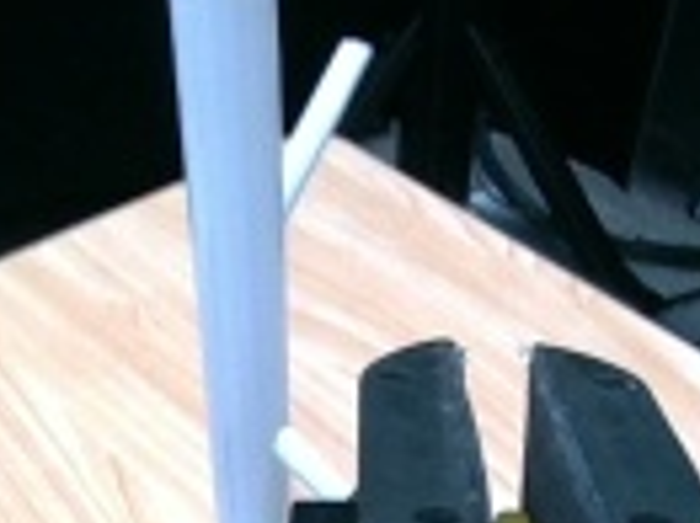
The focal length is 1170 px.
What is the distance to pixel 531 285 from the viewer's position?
0.553 m

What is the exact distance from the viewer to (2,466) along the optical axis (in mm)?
461

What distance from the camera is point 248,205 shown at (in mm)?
235

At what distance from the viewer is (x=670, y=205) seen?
68.40 inches

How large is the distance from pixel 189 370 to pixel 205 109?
30.1 centimetres

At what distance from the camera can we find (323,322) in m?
0.533

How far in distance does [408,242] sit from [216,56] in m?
0.376

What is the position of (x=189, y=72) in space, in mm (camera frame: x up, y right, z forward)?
(33, -28, 215)

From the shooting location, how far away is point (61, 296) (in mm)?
550

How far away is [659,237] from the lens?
1.696 meters

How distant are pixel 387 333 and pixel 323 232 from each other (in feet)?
0.279

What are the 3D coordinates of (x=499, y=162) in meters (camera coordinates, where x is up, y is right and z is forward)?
(0.148, 0.233, 1.815)

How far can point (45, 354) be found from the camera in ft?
1.695

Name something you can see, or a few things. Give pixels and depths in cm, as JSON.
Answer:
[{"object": "post", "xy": [232, 221], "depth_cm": 23.6}]
